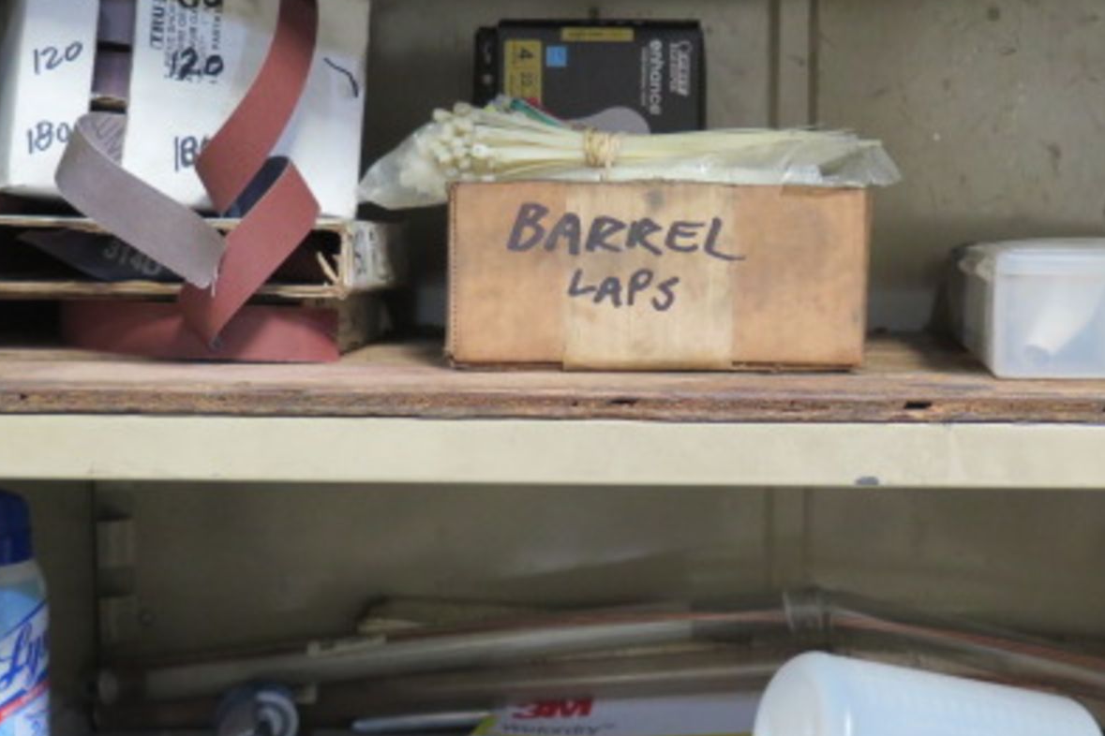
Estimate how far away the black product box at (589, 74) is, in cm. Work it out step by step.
Edge pixels: (472, 74), (707, 74)
Real span: about 15.4 cm
Apparent span = 707 - 472 = 235 px
Focal length: about 1490 px
Distance from the camera = focal length * real span / apparent span = 1490 * 15.4 / 235 = 97.6 cm
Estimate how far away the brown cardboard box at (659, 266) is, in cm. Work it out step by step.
Edge pixels: (448, 276), (868, 276)
Real span: about 21.9 cm
Apparent span = 868 - 448 = 420 px
Distance from the camera = focal length * real span / apparent span = 1490 * 21.9 / 420 = 77.7 cm
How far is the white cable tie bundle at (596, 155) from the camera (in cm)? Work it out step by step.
Edge pixels: (365, 172), (884, 145)
Real span: about 27.6 cm
Apparent span = sqrt((884 - 365)^2 + (172 - 145)^2) = 520 px
Distance from the camera = focal length * real span / apparent span = 1490 * 27.6 / 520 = 79.1 cm
